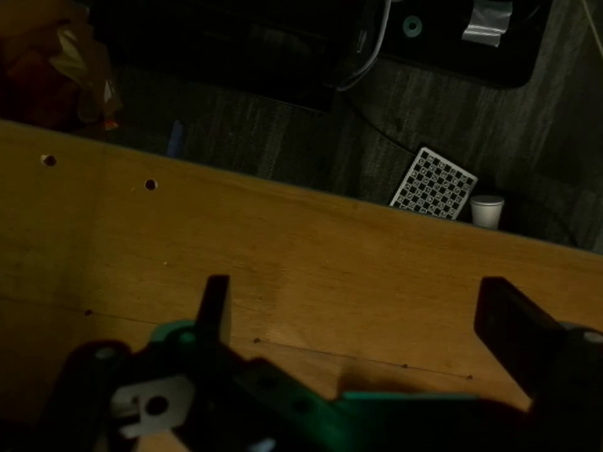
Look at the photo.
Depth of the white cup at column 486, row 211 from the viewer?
Looks like 139.8 cm.
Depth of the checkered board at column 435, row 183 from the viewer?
Looks like 144.1 cm.
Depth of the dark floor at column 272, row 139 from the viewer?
Looks like 134.7 cm.
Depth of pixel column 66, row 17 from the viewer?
Looks like 100.9 cm.
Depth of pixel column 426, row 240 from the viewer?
Looks like 42.9 cm.
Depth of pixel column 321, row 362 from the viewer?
Looks like 42.5 cm.
